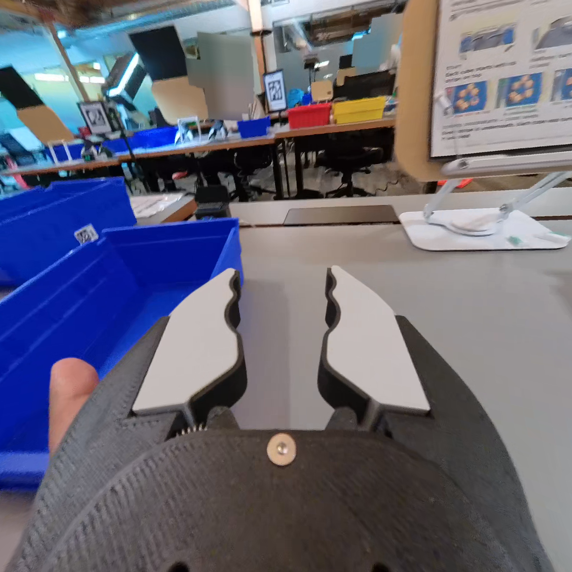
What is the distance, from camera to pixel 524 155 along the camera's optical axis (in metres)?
0.305

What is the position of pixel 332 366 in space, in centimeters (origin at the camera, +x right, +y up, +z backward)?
(1.4, -2.4, -7.2)

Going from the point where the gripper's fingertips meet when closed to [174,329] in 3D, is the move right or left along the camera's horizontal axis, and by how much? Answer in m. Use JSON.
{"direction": "left", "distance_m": 0.038}

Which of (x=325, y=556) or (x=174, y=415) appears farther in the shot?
(x=174, y=415)

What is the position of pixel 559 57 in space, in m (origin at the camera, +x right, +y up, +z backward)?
(0.318, 0.265, -0.279)

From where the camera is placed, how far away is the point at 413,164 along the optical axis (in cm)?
33.3

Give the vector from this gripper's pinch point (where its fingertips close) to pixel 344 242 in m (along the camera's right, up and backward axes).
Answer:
(0.116, 0.076, -0.322)

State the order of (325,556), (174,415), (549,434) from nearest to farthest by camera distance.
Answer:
(325,556) < (174,415) < (549,434)

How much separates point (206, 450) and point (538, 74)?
1.595 feet

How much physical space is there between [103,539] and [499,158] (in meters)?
0.443

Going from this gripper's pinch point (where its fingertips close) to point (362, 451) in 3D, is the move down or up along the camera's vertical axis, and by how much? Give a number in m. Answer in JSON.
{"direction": "down", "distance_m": 0.043}

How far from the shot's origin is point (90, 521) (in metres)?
0.041

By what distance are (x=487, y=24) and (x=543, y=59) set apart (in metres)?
0.078

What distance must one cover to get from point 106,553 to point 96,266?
393 mm

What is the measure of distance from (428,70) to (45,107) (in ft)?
8.453

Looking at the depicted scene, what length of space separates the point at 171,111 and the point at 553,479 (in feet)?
7.332

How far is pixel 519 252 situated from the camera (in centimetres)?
38.1

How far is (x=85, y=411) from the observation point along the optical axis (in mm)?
60

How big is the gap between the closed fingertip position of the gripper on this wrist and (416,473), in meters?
0.111

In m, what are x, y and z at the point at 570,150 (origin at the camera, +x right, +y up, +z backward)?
(0.355, 0.169, -0.299)

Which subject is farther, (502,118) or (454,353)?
(502,118)

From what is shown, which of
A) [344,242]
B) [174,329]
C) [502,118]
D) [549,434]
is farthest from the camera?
[344,242]

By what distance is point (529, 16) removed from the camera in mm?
277

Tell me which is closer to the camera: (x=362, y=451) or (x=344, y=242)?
(x=362, y=451)

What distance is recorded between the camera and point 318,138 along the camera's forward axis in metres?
1.597

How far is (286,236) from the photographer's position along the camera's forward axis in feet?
1.687

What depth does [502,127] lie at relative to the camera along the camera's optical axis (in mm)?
301
